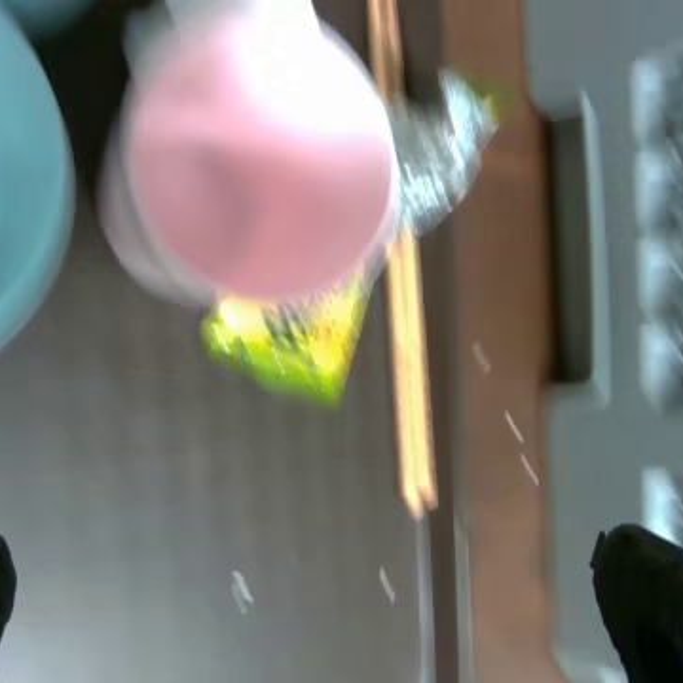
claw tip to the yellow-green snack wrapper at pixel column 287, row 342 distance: 0.154 m
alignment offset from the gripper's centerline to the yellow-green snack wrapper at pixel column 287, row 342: left by 0.007 m / down by 0.036 m
